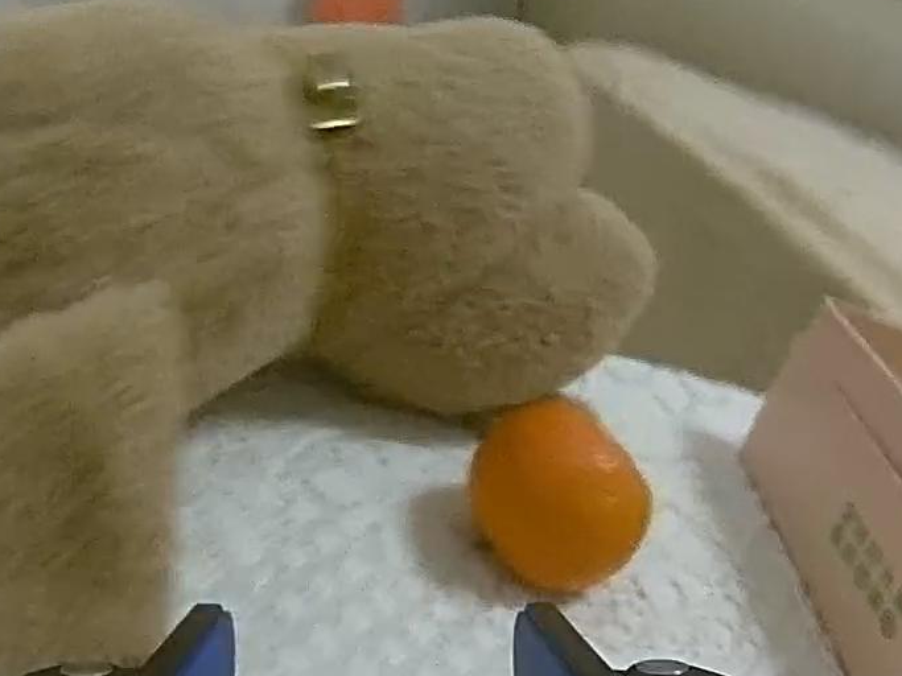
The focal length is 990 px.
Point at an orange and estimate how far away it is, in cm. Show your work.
Position in the image: (559, 493)
Edge pixels: (488, 423), (617, 573)
Size in the image = sqrt((617 - 488)^2 + (573 - 423)^2) = 198 px
Physical size ≈ 4.9 cm
Depth = focal length * physical size / size in the image = 990 * 4.9 / 198 = 24.5 cm
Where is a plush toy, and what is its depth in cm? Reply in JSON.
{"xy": [235, 229], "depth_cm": 20.5}
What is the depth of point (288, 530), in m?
0.238
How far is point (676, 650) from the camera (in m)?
0.238
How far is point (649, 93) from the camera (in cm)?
108.7
